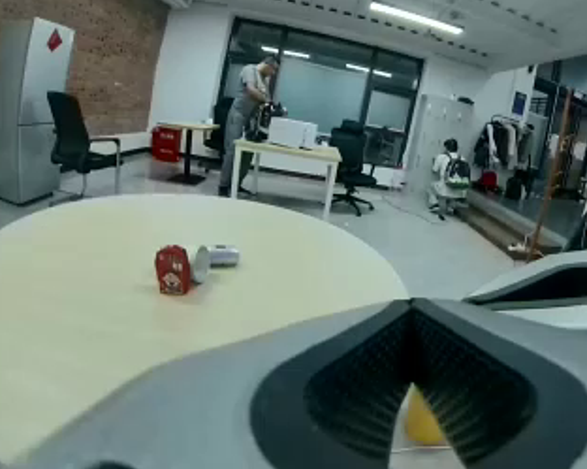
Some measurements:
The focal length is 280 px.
depth at the spot at pixel (151, 27) ... 3.84 m.
more remote of the spot at pixel (245, 187) and the carton @ (174, 272) ... The spot at pixel (245, 187).
the spot at pixel (403, 98) distance from lens ... 4.31 m.
the spot at pixel (166, 311) depth (from camera) ... 0.51 m.
